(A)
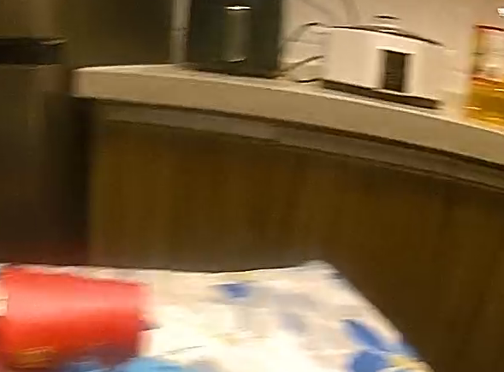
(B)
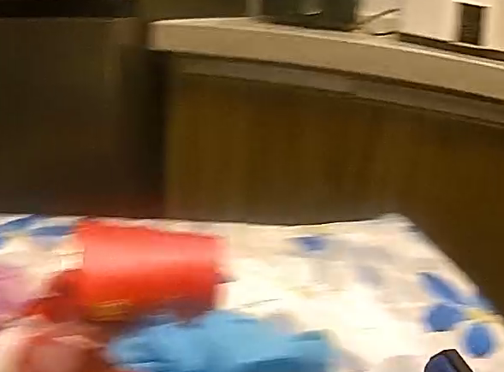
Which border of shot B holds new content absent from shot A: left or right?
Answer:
Left.
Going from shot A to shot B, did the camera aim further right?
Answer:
No.
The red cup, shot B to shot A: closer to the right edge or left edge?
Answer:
Left edge.
